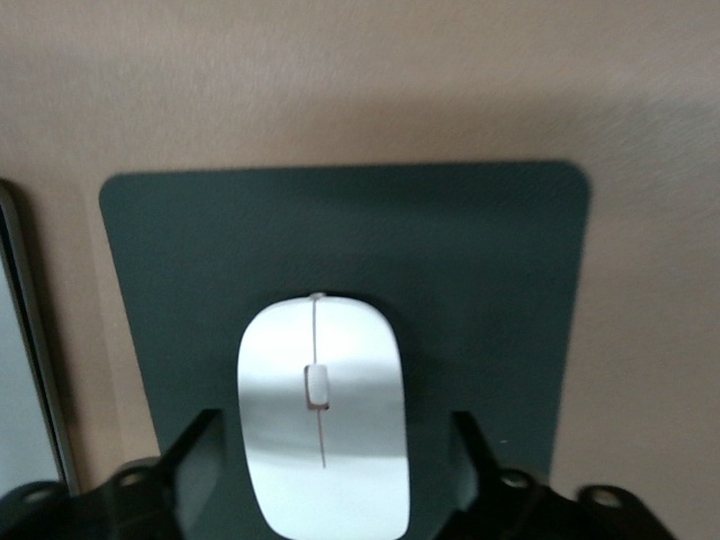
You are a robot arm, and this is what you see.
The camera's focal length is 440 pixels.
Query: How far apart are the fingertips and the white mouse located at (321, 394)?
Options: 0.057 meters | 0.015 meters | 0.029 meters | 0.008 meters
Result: 0.029 meters
